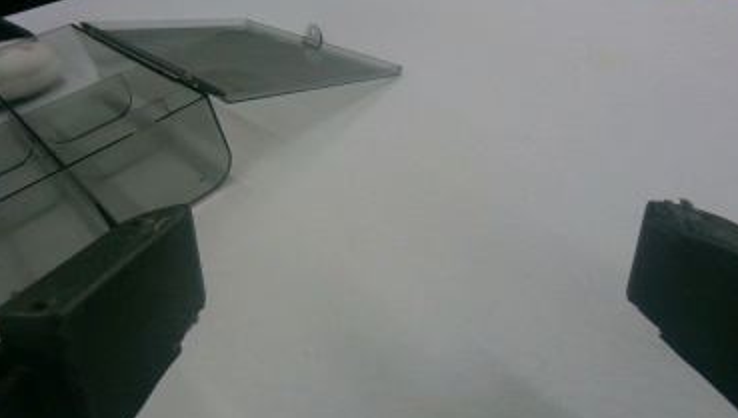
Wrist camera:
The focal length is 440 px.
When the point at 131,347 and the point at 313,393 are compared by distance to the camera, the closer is the point at 131,347.
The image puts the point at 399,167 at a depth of 8 in.
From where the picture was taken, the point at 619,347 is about 5 in away.
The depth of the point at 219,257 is 7 in.
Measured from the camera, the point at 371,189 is 8 in away.
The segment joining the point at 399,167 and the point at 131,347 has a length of 6 in.
